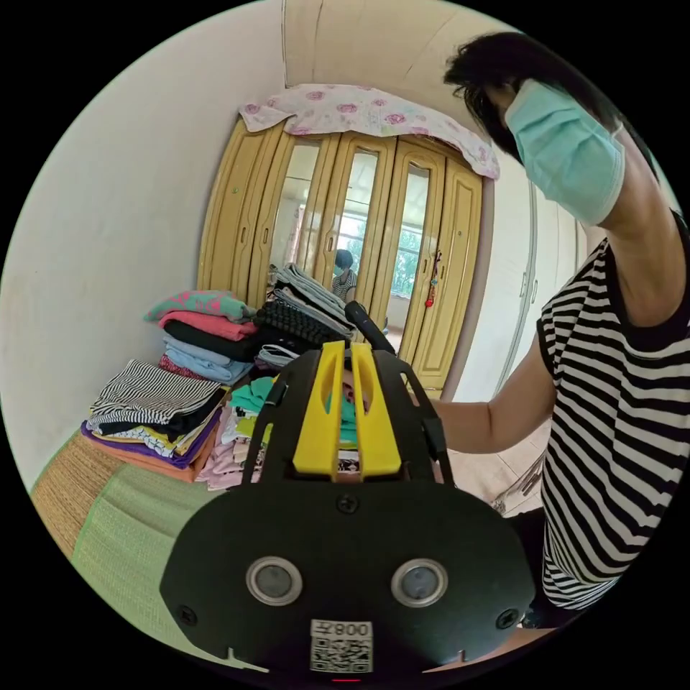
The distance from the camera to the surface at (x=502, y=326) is 157.0 cm.
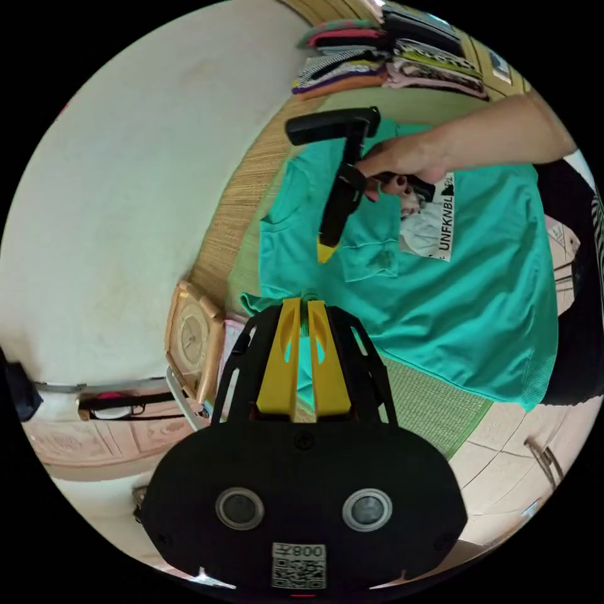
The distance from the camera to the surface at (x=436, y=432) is 23.7 cm.
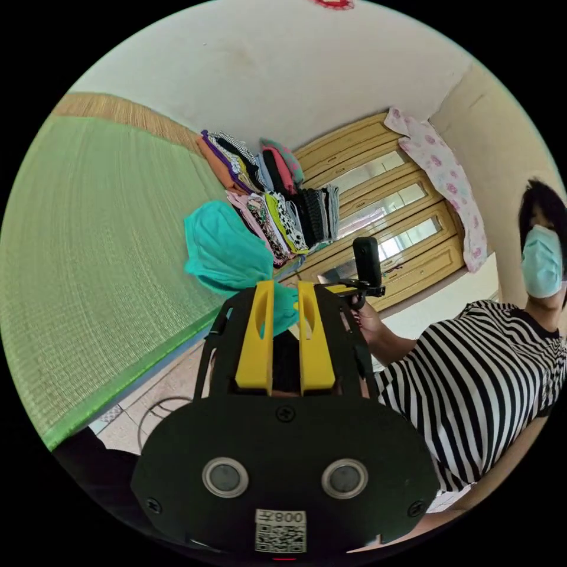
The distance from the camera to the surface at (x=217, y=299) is 47.3 cm.
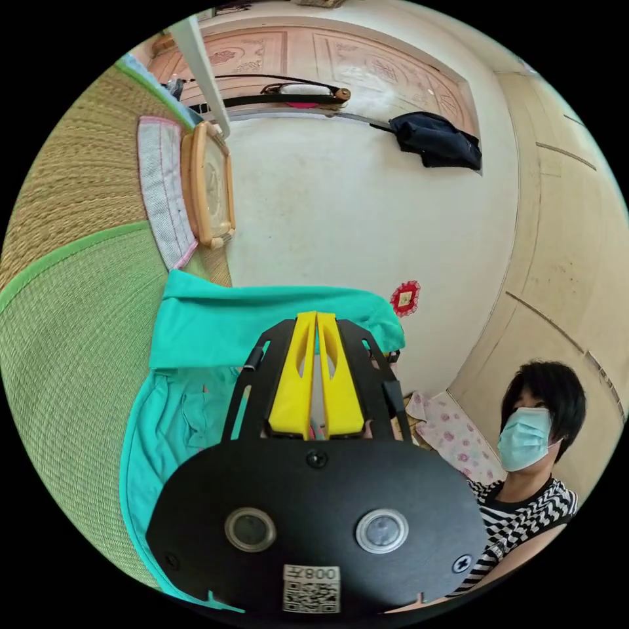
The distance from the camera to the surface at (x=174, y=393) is 39.9 cm.
